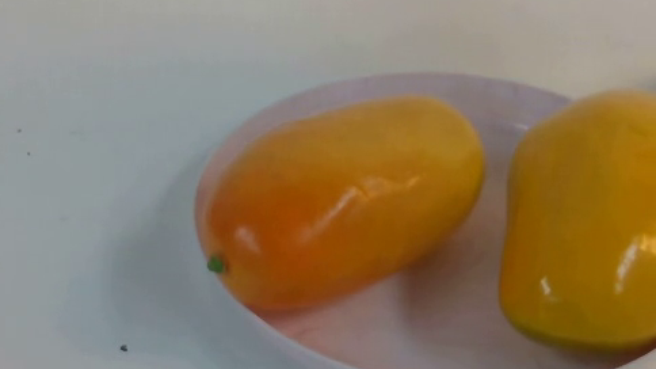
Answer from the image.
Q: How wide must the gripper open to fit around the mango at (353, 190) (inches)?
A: 2.5 inches
